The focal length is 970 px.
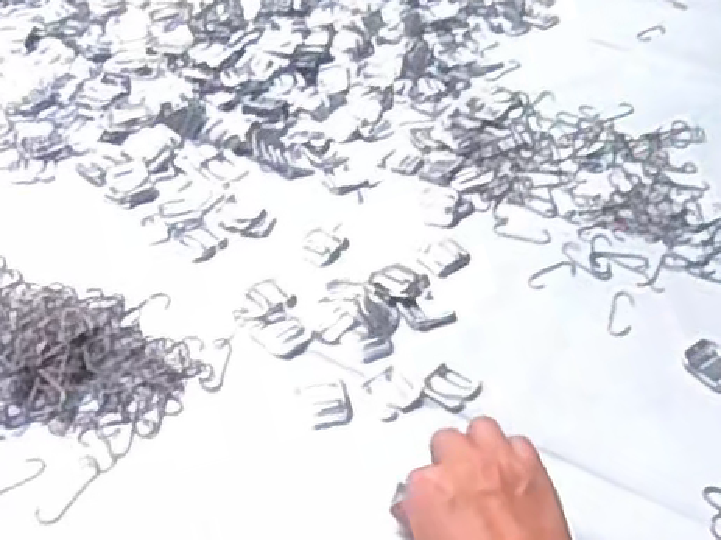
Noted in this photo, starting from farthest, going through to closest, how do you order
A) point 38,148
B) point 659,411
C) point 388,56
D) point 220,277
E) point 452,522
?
1. point 388,56
2. point 38,148
3. point 220,277
4. point 659,411
5. point 452,522

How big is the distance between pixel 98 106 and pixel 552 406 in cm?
46.4

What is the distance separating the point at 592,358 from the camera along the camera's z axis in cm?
63.8

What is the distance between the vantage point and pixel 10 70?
2.896 feet

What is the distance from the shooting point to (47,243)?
702 millimetres

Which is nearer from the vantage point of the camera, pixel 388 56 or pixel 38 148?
pixel 38 148

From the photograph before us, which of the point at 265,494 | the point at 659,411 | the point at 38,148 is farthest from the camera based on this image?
the point at 38,148

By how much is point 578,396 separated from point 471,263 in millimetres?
135

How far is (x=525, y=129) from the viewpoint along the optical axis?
83.6 cm

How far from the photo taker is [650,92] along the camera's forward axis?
892mm

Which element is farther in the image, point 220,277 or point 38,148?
point 38,148

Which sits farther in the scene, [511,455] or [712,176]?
[712,176]

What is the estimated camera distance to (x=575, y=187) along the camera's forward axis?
0.77 m

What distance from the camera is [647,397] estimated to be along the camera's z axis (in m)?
0.61

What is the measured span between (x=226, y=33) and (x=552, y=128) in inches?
12.19

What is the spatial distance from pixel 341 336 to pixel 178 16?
1.495 feet

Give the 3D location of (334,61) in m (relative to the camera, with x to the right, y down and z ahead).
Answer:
(-0.024, -0.191, 0.878)

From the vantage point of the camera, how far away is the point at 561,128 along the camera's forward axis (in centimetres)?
83.9

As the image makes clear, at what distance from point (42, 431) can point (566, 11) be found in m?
0.70

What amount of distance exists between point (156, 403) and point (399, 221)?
0.24 metres

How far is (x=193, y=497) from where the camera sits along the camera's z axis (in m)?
0.55

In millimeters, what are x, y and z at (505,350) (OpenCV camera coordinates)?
(95, 53, 637)

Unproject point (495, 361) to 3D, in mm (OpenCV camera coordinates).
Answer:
(88, 59, 629)
